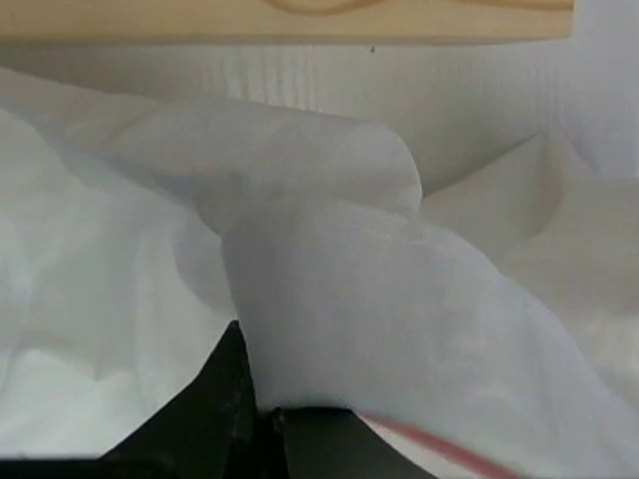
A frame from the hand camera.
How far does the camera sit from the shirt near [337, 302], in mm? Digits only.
124
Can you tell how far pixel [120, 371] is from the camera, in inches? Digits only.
10.5
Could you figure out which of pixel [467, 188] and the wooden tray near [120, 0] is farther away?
pixel [467, 188]
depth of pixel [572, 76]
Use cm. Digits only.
33.5
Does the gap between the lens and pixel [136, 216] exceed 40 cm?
no
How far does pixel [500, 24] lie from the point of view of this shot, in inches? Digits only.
10.0
